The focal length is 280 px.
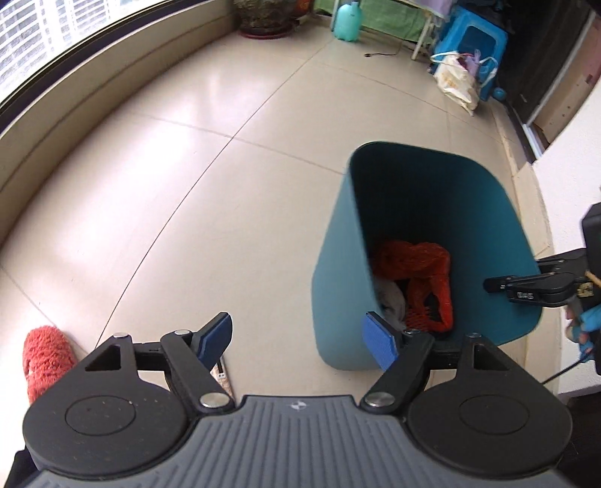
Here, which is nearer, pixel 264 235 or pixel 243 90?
pixel 264 235

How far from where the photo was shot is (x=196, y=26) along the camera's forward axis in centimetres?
75.2

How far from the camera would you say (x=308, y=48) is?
935 mm

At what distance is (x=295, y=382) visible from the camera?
16.23 inches

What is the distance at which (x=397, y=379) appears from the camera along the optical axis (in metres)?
0.067

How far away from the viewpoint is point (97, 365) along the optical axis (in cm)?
6.7

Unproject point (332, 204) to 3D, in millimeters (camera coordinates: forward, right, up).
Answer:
(578, 74, 86)

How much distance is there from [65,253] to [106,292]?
6.07 inches

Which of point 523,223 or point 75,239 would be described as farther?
point 523,223

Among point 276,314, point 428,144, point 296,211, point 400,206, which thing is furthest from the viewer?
point 428,144

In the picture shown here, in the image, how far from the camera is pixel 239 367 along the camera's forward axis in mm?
411

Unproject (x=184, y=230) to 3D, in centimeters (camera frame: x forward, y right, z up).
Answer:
(50.9, -21.5, 3.0)

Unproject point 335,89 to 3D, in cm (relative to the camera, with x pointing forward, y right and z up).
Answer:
(79.6, 12.5, 50.4)

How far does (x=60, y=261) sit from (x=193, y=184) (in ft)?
1.139

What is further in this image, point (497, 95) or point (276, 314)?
point (497, 95)

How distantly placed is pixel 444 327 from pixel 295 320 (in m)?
0.247

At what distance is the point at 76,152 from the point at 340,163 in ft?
2.370

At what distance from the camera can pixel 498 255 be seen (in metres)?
0.296

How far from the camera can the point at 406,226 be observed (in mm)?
416

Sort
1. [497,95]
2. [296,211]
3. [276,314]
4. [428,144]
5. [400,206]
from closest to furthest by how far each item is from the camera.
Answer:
1. [400,206]
2. [276,314]
3. [296,211]
4. [428,144]
5. [497,95]

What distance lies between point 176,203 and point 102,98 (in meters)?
0.448

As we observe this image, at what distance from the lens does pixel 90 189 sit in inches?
20.57

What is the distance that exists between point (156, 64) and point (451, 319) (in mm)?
1050
